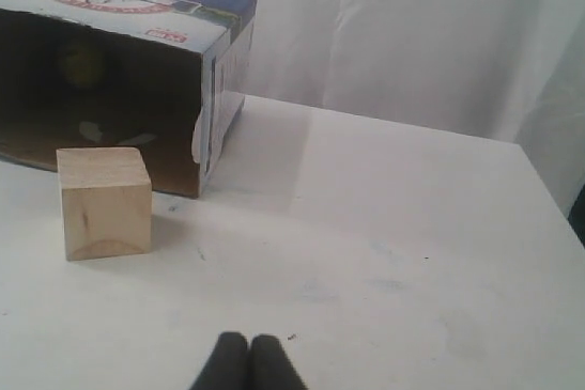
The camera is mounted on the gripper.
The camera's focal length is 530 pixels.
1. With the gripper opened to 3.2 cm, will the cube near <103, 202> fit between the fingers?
no
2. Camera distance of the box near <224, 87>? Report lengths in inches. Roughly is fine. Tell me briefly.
Measured from the camera, the box near <224, 87> is 20 in away.
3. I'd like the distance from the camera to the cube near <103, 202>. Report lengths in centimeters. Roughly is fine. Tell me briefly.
Along the camera's viewing axis, the cube near <103, 202> is 36 cm out.
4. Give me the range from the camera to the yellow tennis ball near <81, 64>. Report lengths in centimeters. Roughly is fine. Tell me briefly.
From the viewpoint of this photo, the yellow tennis ball near <81, 64> is 61 cm away.
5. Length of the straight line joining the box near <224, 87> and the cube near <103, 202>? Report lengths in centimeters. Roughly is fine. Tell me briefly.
Measured point to point, the box near <224, 87> and the cube near <103, 202> are 19 cm apart.
